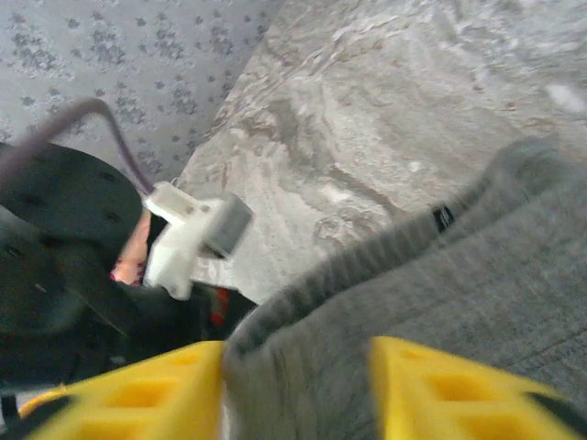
Input: How far does the spot at (139, 113) sit from the spot at (372, 113), in mm?
Output: 370
Input: Tell me if the spot at (139, 113) is beyond 1000 mm from the camera. Return a boolean.
Output: False
Input: Can you tell how far the spot at (318, 52) is from the camera, in mm?
Output: 453
Input: Give the depth of the spot at (128, 316) relative to the camera. In mm, please.
Output: 180
